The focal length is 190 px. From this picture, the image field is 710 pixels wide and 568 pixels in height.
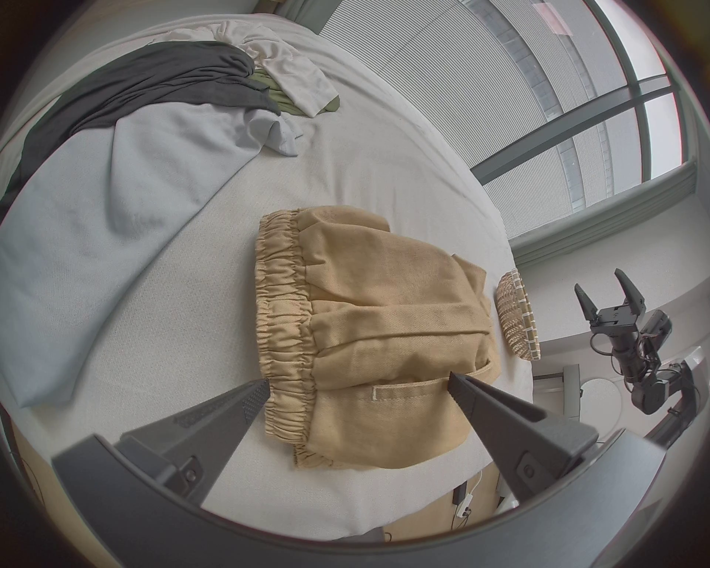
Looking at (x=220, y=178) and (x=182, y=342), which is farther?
(x=220, y=178)

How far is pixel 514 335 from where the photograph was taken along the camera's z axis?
0.384 meters

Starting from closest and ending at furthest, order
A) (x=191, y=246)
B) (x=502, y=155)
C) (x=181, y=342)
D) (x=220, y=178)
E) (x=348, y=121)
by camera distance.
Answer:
(x=181, y=342)
(x=191, y=246)
(x=220, y=178)
(x=348, y=121)
(x=502, y=155)

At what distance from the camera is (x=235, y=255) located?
134 mm

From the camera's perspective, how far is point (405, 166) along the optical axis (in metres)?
0.358

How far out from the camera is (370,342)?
0.311 feet

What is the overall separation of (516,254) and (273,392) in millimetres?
2031

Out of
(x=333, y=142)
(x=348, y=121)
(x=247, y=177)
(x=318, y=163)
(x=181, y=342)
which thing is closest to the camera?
(x=181, y=342)

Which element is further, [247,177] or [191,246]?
[247,177]

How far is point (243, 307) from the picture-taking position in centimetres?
12.8

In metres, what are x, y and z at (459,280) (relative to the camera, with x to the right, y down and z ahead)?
(0.080, -0.003, 0.135)

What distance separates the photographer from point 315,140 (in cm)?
22.5

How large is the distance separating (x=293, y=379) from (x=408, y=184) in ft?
1.210

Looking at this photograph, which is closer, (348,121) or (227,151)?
(227,151)

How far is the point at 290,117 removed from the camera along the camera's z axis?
0.695 feet

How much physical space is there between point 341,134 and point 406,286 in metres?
0.290

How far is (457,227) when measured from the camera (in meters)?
0.427

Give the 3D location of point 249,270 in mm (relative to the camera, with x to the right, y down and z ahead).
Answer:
(-82, -11, 138)

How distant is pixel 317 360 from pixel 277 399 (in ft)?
0.114

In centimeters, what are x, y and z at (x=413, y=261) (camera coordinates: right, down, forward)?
(4.0, -1.5, 12.8)

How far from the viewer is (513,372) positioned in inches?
17.40

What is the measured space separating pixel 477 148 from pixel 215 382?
1613 mm

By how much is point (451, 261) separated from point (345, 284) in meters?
0.086
